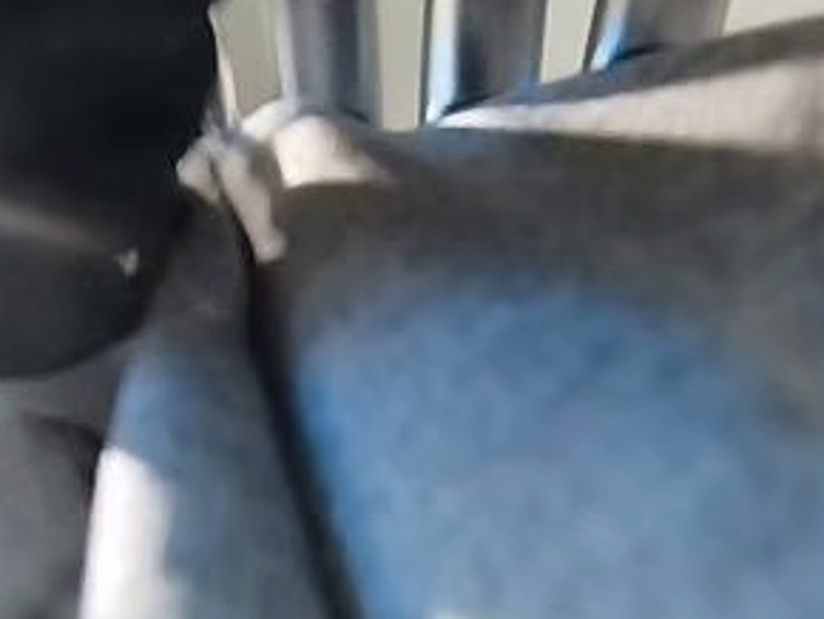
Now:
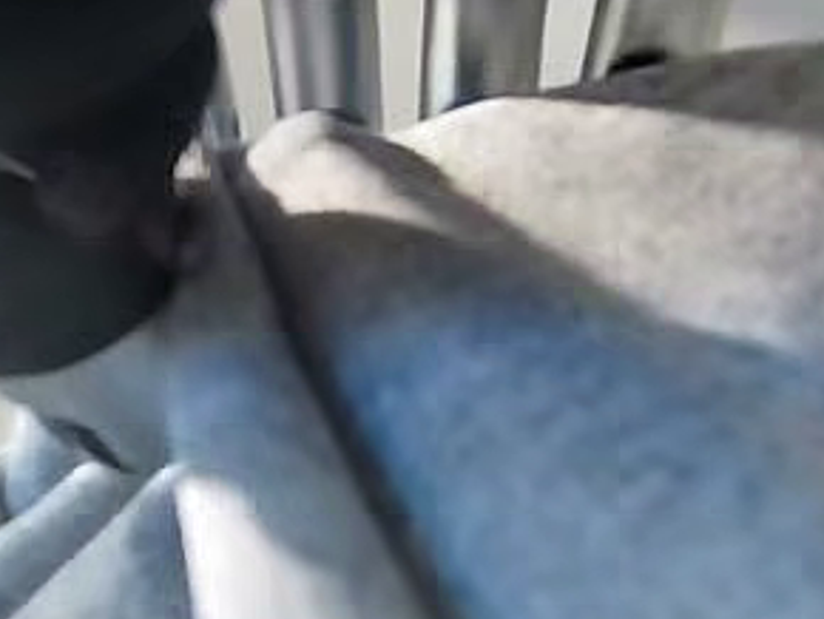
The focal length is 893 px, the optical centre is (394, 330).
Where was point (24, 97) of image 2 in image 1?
on the gripper
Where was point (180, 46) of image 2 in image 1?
on the gripper
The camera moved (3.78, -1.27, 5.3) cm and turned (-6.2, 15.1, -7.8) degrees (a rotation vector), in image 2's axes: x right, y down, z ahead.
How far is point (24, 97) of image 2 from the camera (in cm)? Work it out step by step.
Same point in image 1: it moves with the camera, so can't triangulate
Estimated depth ≈ 5.8 cm
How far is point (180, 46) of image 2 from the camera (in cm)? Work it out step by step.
Same point in image 1: it moves with the camera, so can't triangulate
Estimated depth ≈ 6.6 cm
